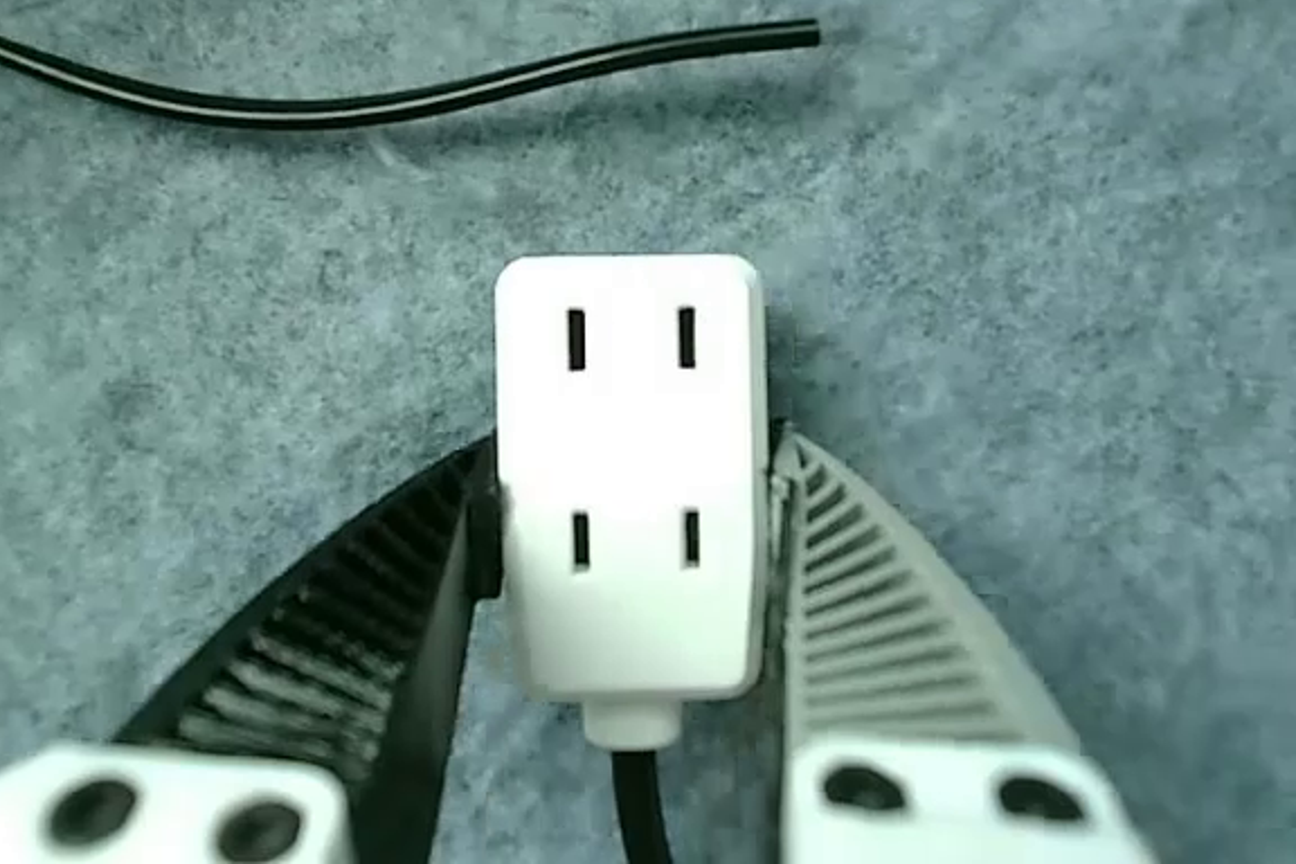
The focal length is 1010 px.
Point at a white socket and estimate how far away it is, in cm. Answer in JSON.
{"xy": [628, 379], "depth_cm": 11.4}
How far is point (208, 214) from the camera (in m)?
0.14
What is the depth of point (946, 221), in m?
0.14
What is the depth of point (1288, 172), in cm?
13.1
